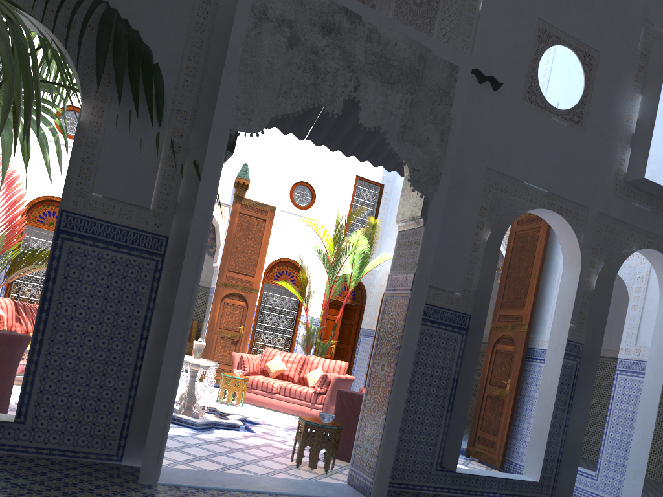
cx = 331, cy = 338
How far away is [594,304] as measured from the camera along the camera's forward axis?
383cm

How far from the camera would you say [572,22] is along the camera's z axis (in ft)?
11.8

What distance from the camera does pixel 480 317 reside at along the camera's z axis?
133 inches

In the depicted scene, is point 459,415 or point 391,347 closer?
point 391,347

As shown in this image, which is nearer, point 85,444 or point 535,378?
point 85,444

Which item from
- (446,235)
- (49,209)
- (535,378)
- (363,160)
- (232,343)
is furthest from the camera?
(232,343)

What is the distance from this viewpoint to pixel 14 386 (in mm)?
4655

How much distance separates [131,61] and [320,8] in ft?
2.96

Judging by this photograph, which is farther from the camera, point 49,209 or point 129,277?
point 49,209

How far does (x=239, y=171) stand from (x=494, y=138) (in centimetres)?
469

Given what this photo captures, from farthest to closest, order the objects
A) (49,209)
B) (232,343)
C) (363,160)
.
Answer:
1. (232,343)
2. (49,209)
3. (363,160)

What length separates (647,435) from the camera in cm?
400

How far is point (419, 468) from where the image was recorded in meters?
3.38

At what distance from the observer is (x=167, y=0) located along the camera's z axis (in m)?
2.63

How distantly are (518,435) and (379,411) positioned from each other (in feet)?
8.78

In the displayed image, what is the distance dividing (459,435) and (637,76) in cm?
277

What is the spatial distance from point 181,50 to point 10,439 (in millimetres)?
1944

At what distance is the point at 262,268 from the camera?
760 centimetres

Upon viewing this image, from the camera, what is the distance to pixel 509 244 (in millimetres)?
5704

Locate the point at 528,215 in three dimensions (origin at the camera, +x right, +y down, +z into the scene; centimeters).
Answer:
(191, -119, 550)

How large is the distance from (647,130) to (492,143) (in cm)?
123

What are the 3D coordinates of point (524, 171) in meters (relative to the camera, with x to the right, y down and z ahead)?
(1.20, -1.04, 3.53)

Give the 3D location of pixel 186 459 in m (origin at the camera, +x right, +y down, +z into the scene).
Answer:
(-0.88, 0.73, 3.42)
